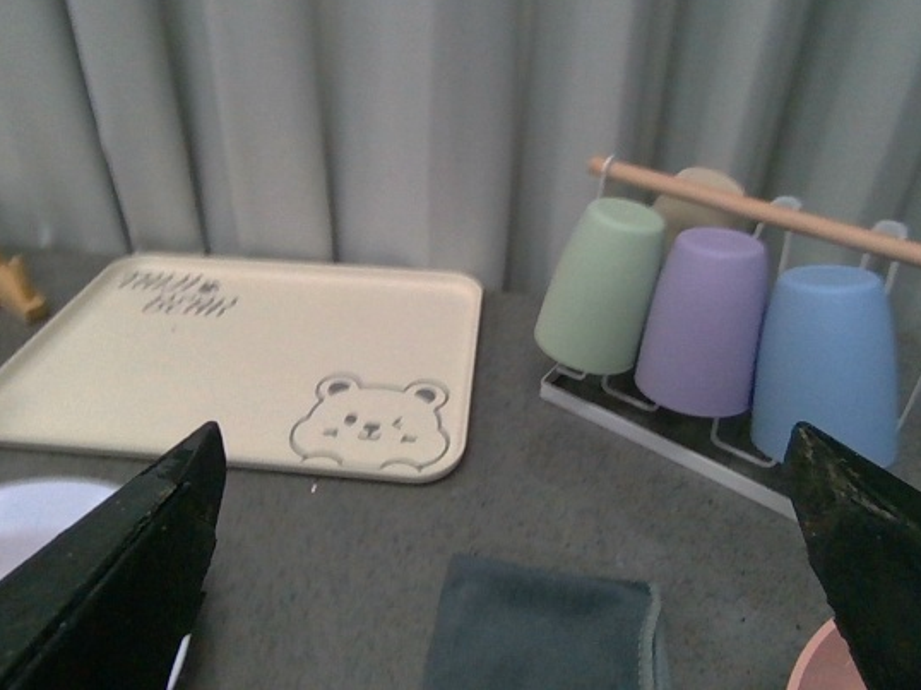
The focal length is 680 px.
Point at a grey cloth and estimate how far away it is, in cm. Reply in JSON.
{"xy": [516, 629], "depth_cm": 34.9}
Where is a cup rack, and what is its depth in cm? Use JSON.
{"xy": [714, 449], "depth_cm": 46.3}
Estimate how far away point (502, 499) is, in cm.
42.9
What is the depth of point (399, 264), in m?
0.695
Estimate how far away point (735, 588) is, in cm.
38.0
